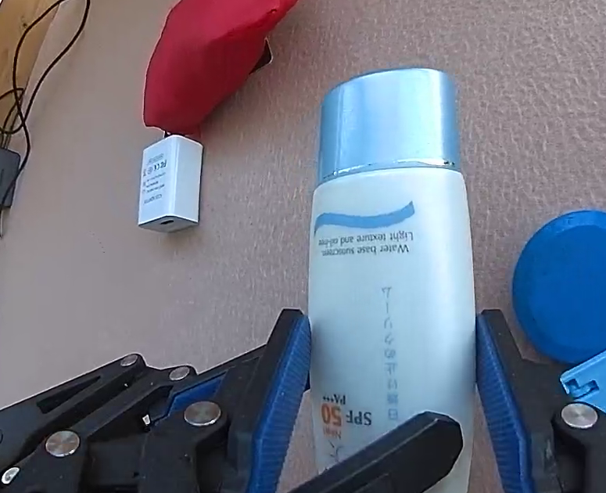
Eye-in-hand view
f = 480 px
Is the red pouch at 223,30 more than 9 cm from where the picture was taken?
yep
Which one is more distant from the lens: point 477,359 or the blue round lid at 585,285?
the blue round lid at 585,285
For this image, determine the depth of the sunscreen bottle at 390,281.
11.0 cm
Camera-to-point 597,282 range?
12.7 cm
